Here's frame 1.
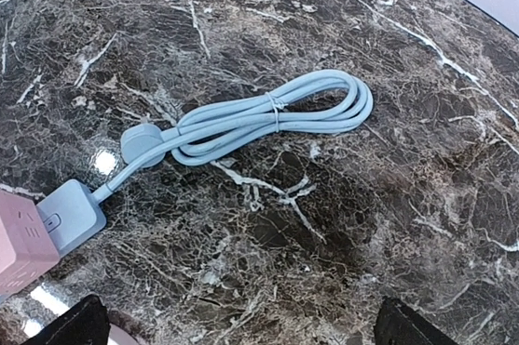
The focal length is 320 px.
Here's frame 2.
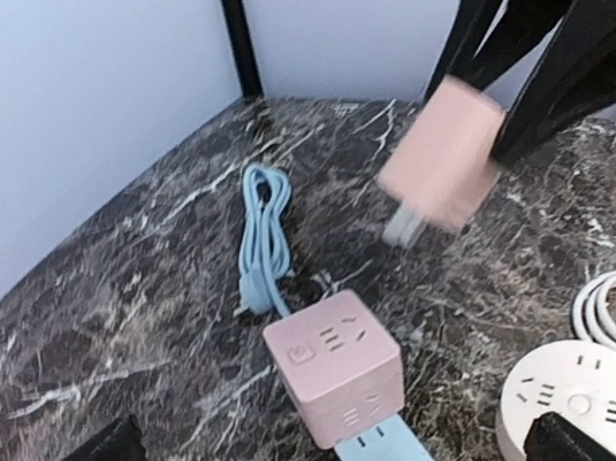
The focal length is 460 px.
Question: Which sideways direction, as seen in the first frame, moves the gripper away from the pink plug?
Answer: right

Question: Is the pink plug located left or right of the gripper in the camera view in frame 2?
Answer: right

